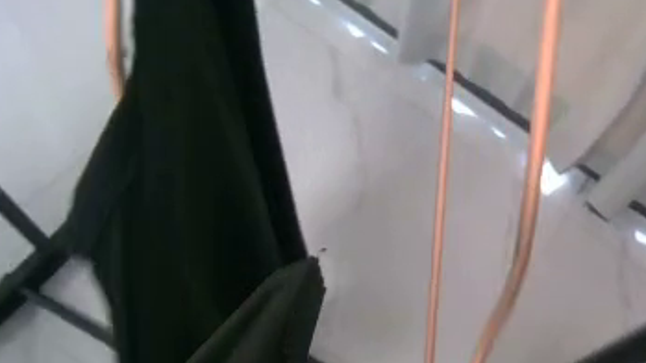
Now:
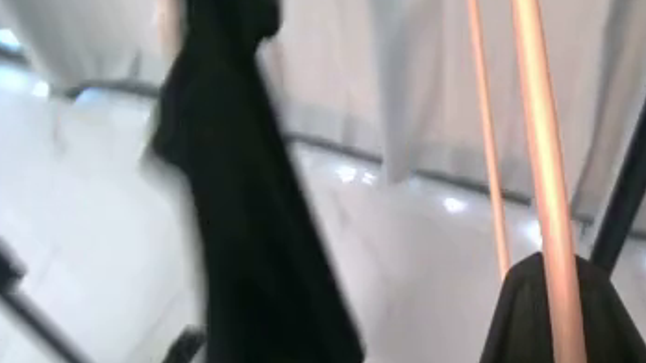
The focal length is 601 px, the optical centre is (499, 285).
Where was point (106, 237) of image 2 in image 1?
[59, 24]
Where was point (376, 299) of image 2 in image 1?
[346, 187]
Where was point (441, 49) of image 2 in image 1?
out of view
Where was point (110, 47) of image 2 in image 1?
out of view
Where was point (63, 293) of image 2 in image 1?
out of view
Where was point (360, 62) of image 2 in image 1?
out of view
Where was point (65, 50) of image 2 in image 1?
out of view
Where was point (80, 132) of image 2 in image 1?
out of view
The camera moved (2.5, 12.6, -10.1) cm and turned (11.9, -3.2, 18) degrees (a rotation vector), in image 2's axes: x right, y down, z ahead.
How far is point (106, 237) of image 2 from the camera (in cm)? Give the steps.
In image 1: (59, 24)
Lens distortion: too large to triangulate
Depth by eye ≈ 134.7 cm
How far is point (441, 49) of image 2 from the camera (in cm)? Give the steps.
In image 1: out of view, so can't triangulate
Depth by eye ≈ 125.6 cm
